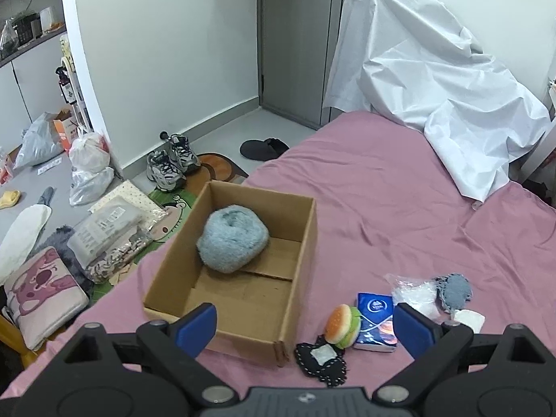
**Question:** Trimming the picture strip by strip from its top, does the fluffy grey-blue plush seen at [232, 244] survive longer than the blue tissue pack?
**Answer:** no

**Question:** Numbering the items starting from the image's left edge, which gets number 1, the blue tissue pack or the fluffy grey-blue plush seen at [232, 244]?
**Answer:** the fluffy grey-blue plush

**Question:** If someone pokes the left side of the burger plush seen at [342, 325] from the camera's perspective, does it slide farther or closer with respect to the fluffy grey-blue plush seen at [232, 244]?
**Answer:** farther

**Question:** Which image half, right or left, should the arm drop a lid in so it shares a side with the part of the grey-blue cloth seen at [455, 291]?
**Answer:** right

